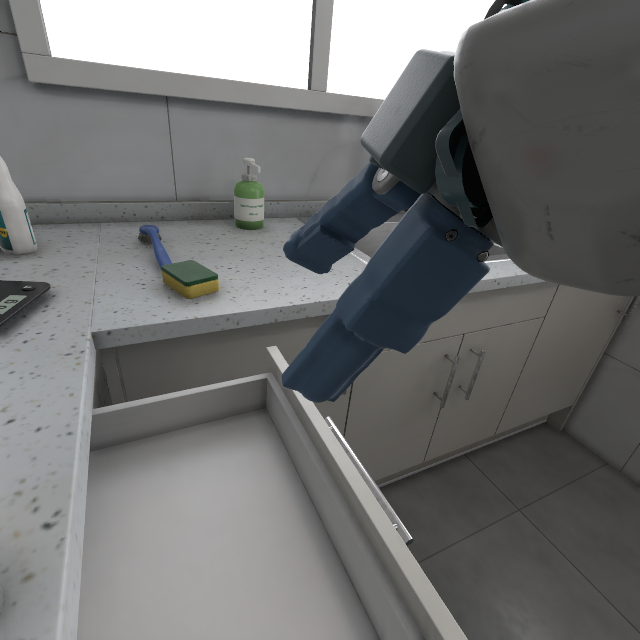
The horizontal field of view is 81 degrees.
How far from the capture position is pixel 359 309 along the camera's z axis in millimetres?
150

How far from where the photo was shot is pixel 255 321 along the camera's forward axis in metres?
0.63

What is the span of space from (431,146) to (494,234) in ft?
0.14

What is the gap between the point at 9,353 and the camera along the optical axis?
1.524ft

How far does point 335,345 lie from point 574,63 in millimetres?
124

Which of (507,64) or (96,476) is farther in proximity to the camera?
(96,476)

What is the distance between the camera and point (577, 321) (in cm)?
121.8

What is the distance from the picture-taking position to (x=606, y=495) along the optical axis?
1.34 meters

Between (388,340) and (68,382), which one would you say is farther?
(68,382)

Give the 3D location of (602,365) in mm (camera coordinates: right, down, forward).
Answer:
(1104, 178, 1447)

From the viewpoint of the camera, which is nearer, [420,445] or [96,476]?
[96,476]

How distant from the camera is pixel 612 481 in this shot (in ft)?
4.60

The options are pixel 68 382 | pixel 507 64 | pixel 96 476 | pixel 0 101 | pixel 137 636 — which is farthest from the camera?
pixel 0 101

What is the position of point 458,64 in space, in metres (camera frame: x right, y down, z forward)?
(0.033, -0.061, 0.088)

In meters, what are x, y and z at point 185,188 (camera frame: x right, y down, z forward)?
(-0.377, -0.368, 1.038)

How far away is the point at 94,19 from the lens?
2.609 ft

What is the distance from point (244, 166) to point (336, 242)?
96.1 cm

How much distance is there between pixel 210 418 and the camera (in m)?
0.57

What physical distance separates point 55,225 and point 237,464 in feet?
2.66

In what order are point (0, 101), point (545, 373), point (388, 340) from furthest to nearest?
point (545, 373) → point (0, 101) → point (388, 340)

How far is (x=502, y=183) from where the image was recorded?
9.3cm

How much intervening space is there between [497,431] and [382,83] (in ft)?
4.05

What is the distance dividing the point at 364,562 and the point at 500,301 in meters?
0.81
